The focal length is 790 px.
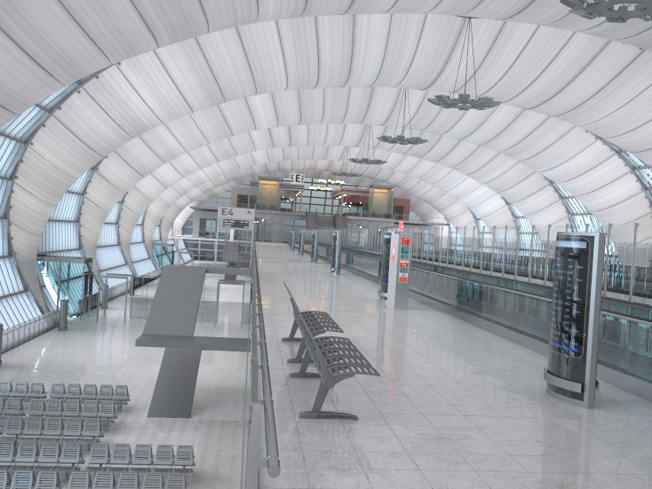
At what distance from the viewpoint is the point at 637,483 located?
564 centimetres

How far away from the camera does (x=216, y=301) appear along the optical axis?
53520 mm

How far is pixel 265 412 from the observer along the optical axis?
344cm

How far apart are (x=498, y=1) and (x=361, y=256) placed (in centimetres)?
1233

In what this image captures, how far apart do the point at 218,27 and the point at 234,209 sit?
25.0 feet

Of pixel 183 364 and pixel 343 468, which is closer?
pixel 343 468

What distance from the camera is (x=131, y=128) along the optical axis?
158 ft

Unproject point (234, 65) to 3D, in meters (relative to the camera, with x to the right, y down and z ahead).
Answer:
(-5.22, -10.34, 45.81)

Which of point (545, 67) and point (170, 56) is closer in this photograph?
point (170, 56)

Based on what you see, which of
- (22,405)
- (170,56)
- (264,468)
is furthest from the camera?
(170,56)

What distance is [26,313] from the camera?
46042mm

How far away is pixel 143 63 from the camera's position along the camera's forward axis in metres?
43.6

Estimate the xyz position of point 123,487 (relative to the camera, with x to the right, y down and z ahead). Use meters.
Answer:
(-4.75, 5.74, 18.91)

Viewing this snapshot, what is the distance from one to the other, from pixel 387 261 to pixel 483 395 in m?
12.1

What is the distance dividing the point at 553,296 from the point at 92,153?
43048 millimetres

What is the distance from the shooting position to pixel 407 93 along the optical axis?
63.6 m

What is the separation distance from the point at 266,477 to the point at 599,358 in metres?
6.56

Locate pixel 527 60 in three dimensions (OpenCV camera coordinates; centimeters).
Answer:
(1202, -1099, 4641)

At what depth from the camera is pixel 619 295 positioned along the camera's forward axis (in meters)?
13.2

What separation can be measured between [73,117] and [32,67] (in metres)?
16.0

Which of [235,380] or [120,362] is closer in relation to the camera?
[235,380]

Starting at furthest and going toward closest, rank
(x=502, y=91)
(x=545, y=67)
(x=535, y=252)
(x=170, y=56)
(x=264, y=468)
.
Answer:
(x=502, y=91), (x=545, y=67), (x=170, y=56), (x=535, y=252), (x=264, y=468)

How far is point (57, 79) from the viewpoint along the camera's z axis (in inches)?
1225
